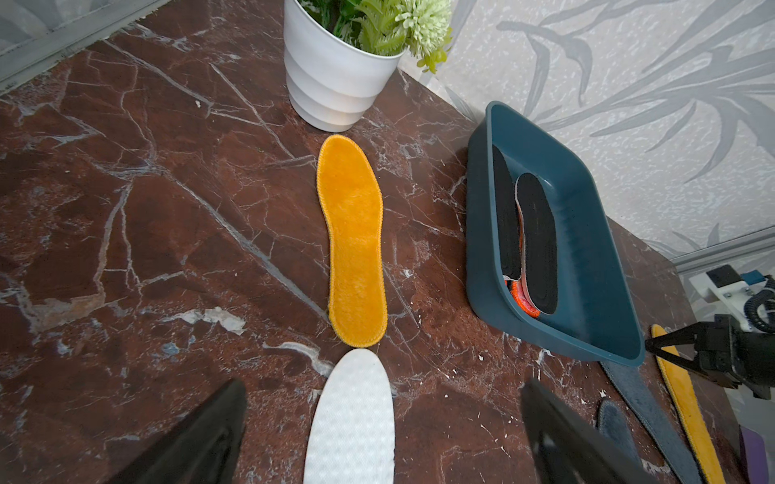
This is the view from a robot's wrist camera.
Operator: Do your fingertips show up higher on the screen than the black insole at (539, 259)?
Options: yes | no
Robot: no
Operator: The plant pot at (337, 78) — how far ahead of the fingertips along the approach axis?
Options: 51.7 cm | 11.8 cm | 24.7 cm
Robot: 24.7 cm
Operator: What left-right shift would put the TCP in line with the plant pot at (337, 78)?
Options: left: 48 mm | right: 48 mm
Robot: left: 48 mm
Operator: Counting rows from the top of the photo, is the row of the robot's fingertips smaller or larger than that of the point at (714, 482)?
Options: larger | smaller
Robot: smaller
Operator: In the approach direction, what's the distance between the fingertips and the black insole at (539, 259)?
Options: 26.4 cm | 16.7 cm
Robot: 26.4 cm
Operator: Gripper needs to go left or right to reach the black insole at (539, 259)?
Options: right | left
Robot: right
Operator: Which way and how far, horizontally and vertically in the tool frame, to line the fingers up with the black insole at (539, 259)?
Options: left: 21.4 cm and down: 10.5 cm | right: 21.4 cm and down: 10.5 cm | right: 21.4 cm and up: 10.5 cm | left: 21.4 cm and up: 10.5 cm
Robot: right: 21.4 cm and down: 10.5 cm
